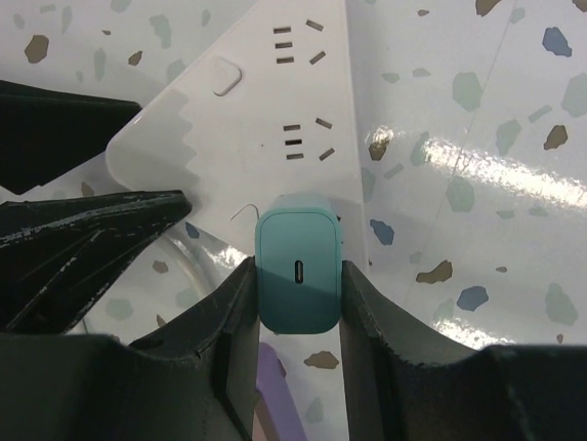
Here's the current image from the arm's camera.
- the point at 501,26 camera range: 18 cm.
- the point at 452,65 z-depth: 19 cm.
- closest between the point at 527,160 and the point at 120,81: The point at 527,160.
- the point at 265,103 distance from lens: 18 cm.
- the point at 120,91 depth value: 23 cm.
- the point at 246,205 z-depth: 18 cm.
